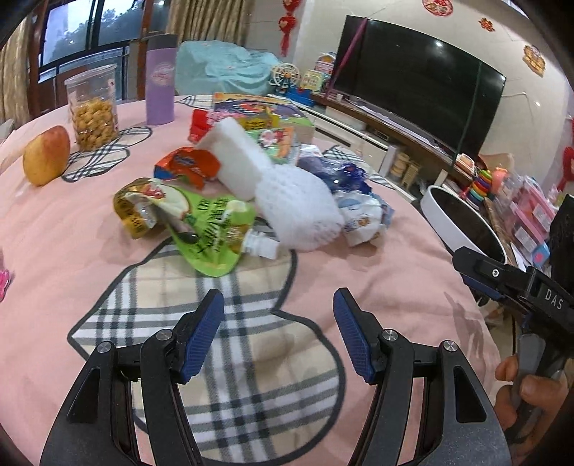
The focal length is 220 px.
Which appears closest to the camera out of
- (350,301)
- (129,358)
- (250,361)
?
(129,358)

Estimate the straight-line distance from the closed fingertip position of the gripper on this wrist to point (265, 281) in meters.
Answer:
0.034

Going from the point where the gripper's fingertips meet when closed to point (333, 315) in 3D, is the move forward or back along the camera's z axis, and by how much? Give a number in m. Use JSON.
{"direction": "forward", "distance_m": 0.022}

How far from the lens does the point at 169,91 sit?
0.329 metres

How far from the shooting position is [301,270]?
0.178 m

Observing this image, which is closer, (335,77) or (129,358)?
(129,358)

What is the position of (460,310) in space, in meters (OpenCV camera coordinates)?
(0.202, 0.082, 0.170)

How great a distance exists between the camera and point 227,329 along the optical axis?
0.436 feet

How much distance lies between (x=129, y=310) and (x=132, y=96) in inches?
151.67

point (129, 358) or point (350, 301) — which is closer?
point (129, 358)

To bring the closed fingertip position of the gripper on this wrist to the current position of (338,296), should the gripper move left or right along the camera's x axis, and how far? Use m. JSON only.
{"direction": "right", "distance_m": 0.033}

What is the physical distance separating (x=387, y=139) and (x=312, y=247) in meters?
1.424

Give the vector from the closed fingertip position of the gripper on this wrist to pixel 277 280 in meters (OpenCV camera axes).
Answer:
(0.001, -0.001, 0.036)

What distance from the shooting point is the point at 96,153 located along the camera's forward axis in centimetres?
25.2

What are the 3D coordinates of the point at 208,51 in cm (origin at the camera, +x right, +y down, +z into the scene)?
(-65.1, -176.2, 148.9)

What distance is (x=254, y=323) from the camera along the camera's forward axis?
139 millimetres

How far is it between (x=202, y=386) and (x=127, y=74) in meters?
4.051

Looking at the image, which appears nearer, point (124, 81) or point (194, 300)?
point (194, 300)

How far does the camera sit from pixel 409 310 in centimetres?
16.5

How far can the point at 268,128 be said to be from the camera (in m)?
0.291

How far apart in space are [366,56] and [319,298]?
1.706 metres

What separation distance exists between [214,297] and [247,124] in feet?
0.845

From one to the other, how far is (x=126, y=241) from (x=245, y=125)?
0.220 meters

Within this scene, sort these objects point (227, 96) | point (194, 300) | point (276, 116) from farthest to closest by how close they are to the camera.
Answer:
1. point (227, 96)
2. point (276, 116)
3. point (194, 300)

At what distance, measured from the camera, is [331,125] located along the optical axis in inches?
54.30

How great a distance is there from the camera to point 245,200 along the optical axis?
0.747 ft

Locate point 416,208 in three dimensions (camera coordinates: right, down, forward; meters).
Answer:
(0.229, -0.045, 0.309)
